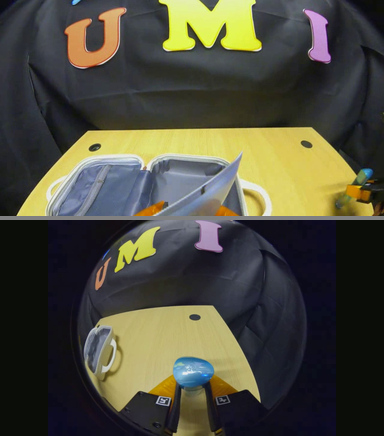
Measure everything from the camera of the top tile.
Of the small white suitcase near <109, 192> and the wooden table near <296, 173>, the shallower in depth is the small white suitcase.
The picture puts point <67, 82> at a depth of 506 mm.
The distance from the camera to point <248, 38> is 457 mm.
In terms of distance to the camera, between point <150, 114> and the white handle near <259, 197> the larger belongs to point <150, 114>.
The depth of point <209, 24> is 452 mm.
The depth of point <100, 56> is 494 mm.
